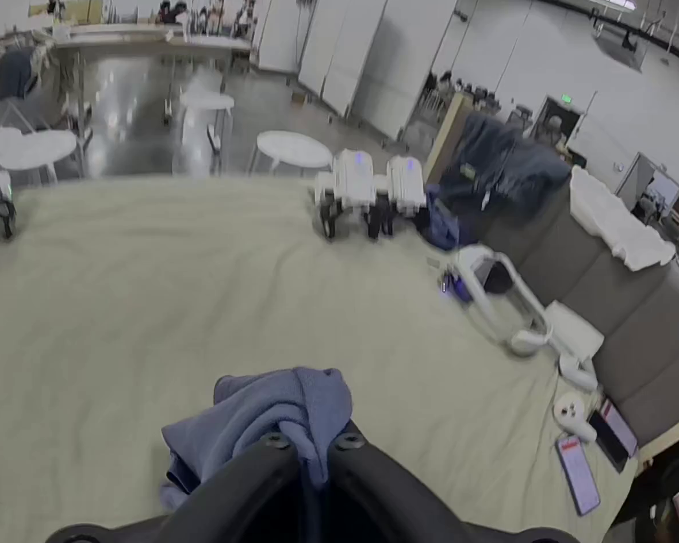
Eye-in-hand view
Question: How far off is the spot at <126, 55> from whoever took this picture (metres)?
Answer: 1.340 metres

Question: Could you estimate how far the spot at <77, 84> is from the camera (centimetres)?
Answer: 144.5 centimetres

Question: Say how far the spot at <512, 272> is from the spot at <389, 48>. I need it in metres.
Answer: 3.400 metres

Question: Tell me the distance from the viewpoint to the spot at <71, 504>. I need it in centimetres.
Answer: 21.0 centimetres

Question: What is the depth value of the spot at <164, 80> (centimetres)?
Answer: 350.2 centimetres

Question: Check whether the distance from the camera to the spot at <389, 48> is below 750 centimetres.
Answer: yep

